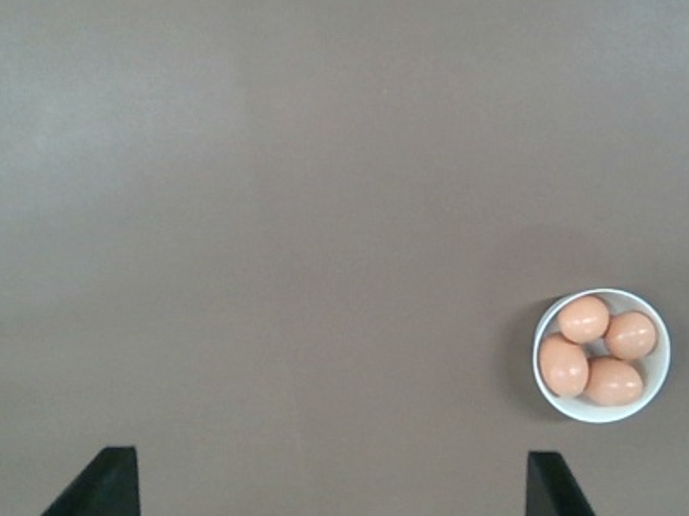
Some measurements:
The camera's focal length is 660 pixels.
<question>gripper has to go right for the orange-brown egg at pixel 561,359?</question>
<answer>yes</answer>
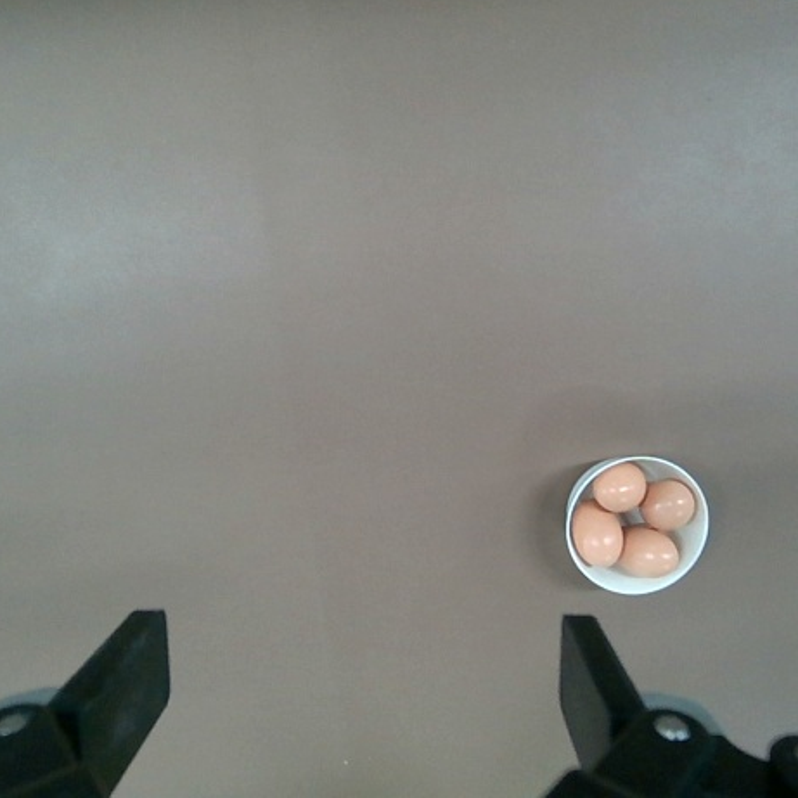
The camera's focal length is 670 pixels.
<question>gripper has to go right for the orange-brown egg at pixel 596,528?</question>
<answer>yes</answer>
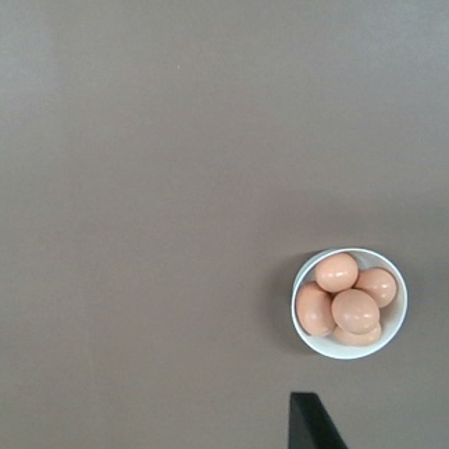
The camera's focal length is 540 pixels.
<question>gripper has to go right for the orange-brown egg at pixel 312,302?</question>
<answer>yes</answer>
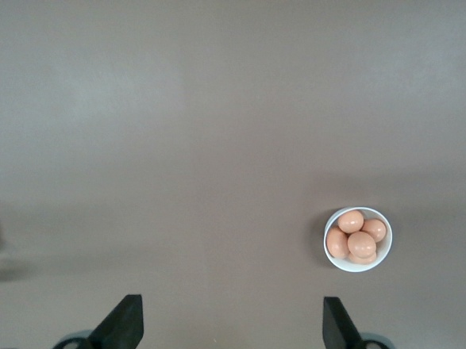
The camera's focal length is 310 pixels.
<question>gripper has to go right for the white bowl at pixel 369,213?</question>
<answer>yes</answer>
